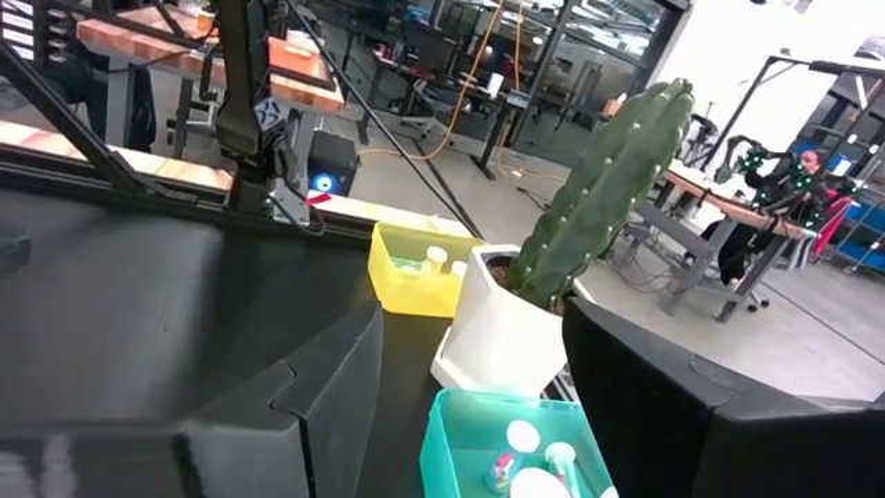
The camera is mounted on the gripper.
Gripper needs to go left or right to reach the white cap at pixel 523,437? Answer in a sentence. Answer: Measured against the claw, the white cap at pixel 523,437 lies right.
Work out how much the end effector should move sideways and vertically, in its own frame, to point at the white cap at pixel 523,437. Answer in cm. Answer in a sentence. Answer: To center the white cap at pixel 523,437 on the tool axis, the gripper moves 5.7 cm right and 21.5 cm down.
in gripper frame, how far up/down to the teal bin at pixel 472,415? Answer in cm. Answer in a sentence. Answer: In the tool frame, the vertical correction needed to align with the teal bin at pixel 472,415 is 21.8 cm down.
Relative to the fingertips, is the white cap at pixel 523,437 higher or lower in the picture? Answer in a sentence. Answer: The white cap at pixel 523,437 is lower in the picture.
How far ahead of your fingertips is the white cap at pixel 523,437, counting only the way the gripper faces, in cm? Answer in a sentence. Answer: Ignoring sideways offset, the white cap at pixel 523,437 is ahead of the fingertips along the tool axis by 18.8 cm.
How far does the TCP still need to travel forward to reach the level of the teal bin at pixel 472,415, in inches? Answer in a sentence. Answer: Only counting the approach direction, the teal bin at pixel 472,415 is forward of the fingertip plane by 8.5 in.
